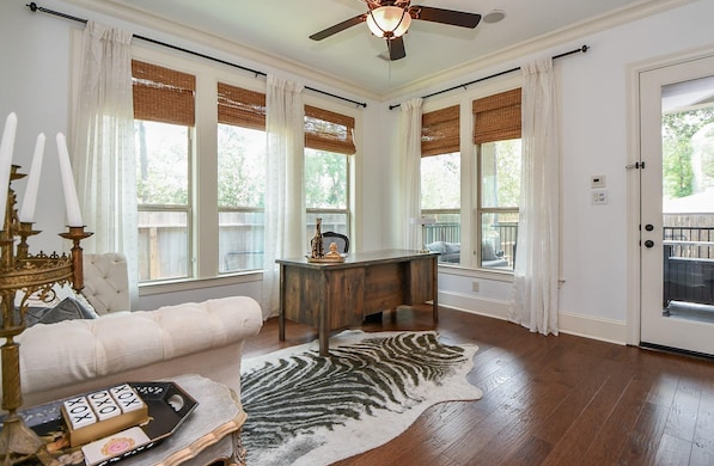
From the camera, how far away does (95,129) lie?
3.03 meters

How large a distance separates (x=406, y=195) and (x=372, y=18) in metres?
2.83

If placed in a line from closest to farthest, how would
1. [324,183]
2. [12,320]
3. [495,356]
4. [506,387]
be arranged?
[12,320] < [506,387] < [495,356] < [324,183]

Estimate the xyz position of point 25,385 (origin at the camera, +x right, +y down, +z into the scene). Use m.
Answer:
(-0.85, 0.39, 0.94)

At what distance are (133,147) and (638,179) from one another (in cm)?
453

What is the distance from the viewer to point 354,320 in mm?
3226

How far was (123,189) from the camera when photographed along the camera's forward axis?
10.4ft

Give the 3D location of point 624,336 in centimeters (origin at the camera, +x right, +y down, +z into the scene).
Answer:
(248, 96, 325)

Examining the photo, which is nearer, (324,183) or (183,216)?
(183,216)

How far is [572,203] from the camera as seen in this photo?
358 cm

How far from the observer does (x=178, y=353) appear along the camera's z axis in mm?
1199

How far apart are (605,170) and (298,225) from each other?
10.7ft

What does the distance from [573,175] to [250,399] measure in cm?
355

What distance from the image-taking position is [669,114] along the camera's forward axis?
306cm

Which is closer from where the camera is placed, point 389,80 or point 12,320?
point 12,320

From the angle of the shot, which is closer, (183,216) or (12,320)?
(12,320)

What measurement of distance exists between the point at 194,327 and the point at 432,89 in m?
4.54

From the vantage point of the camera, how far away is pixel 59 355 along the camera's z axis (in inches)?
38.5

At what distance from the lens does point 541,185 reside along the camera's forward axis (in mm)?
3665

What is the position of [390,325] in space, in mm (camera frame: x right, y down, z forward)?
(369, 1014, 3902)

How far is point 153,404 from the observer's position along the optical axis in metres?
0.95

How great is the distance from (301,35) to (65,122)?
227 cm

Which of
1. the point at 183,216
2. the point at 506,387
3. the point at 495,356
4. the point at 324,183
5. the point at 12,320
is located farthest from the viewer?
the point at 324,183
